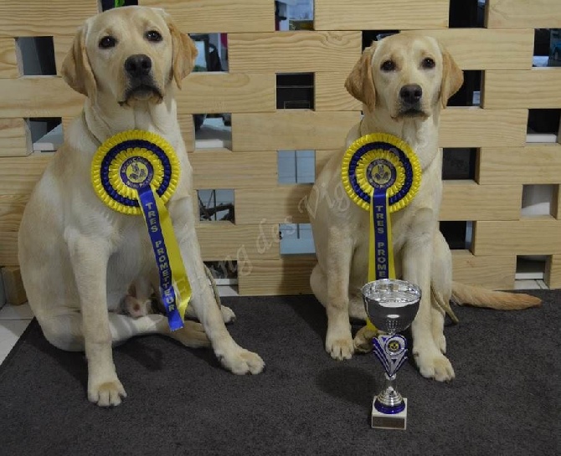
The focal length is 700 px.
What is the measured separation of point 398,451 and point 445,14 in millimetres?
1747

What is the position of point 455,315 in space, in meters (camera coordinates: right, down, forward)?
(0.72, 0.36, 2.89)

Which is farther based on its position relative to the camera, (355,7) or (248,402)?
(355,7)

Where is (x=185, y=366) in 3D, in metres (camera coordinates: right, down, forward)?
(-0.36, 0.52, 2.64)

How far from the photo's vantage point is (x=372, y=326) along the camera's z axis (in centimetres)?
264

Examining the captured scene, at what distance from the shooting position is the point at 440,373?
2.48 m

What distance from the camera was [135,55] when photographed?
7.14 feet

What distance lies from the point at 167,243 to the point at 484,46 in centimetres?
154

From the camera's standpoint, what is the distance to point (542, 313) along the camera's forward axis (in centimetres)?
297

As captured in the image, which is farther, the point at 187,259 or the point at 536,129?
the point at 536,129

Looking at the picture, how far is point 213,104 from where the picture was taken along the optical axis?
2.98m

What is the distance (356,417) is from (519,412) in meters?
0.53

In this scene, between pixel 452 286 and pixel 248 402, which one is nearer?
pixel 248 402

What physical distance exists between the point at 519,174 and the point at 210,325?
1517mm

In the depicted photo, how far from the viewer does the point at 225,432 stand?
2229 mm

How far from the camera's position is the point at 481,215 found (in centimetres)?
314

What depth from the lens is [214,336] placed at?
260 centimetres

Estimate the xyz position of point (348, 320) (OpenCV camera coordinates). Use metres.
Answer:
(0.27, 0.36, 2.73)

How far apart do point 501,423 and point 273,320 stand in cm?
110

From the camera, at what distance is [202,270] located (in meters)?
2.65

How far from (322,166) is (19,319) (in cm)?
149
